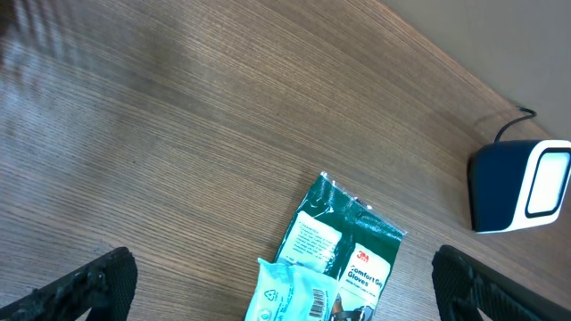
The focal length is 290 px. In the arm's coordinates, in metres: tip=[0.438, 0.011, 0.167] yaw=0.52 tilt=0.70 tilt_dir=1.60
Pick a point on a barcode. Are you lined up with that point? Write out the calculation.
Barcode: at (318, 307)
Spot straight below the gripper: (208, 225)
Offset right in the picture ≈ 0.095 m
Offset up in the picture ≈ -0.070 m
Picture right, in the arm's axes = (cos(yaw), sin(yaw)) = (cos(0.52), sin(0.52)) = (0.868, 0.497)
Picture up, in the arm's axes = (-sin(yaw), cos(yaw)) = (-0.497, 0.868)
Move = offset right · picture right + offset up · picture up = 0.095 · (0.868, 0.497) + (-0.070) · (-0.497, 0.868) = (0.117, -0.014) m
New position = tip + move = (0.438, 0.011) + (0.117, -0.014) = (0.555, -0.003) m
Distance to move = √(0.117² + (-0.014)²) = 0.118 m
Lined up (within 0.02 m)? 0.118 ≥ 0.02, so no
